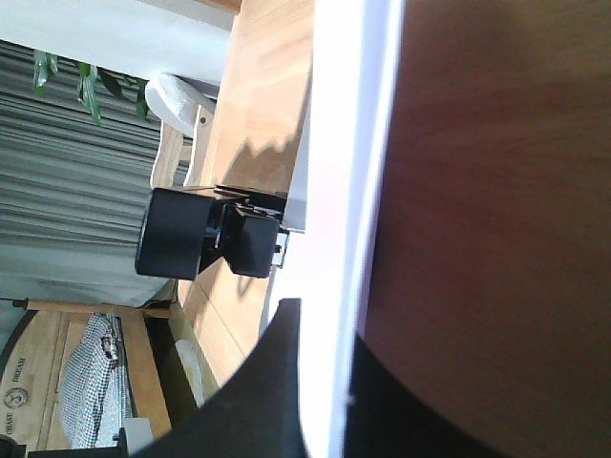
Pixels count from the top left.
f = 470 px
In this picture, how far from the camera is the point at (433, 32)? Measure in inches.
I'd say 7.4 inches.
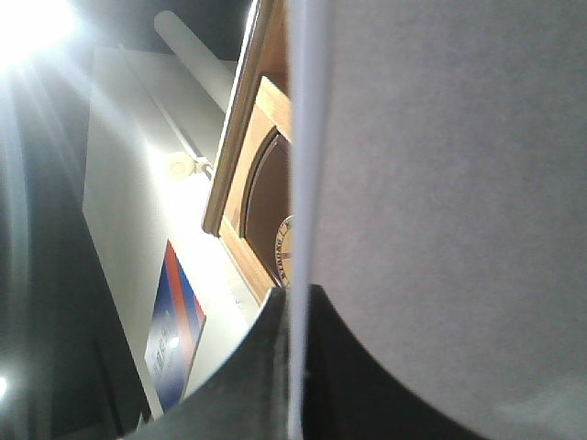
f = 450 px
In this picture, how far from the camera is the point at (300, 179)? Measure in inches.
I'd say 13.1 inches.
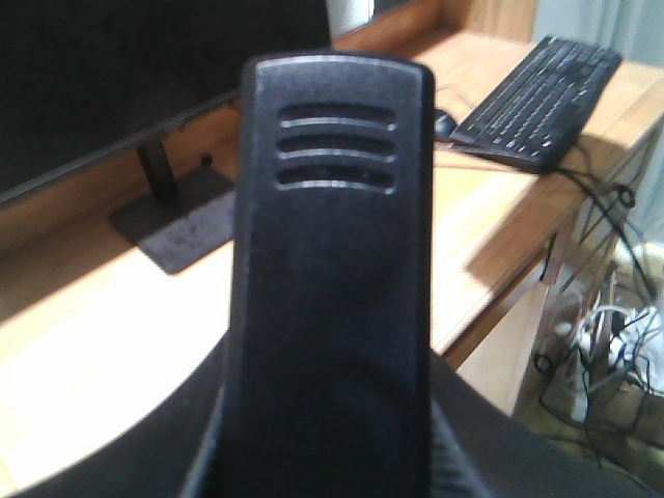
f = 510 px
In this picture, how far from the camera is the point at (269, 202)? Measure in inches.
I'd say 3.1 inches.
